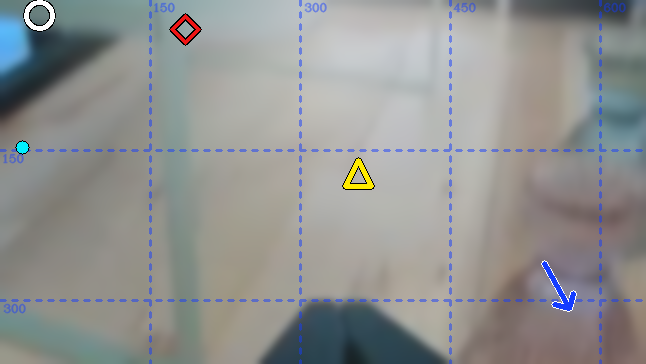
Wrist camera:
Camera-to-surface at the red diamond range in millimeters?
237 mm
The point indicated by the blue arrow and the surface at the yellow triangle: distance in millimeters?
205 mm
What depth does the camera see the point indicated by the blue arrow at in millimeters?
260 mm
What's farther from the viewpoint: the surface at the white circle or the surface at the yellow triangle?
the surface at the yellow triangle
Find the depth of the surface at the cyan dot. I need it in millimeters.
512 mm
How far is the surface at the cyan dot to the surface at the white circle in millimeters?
294 mm
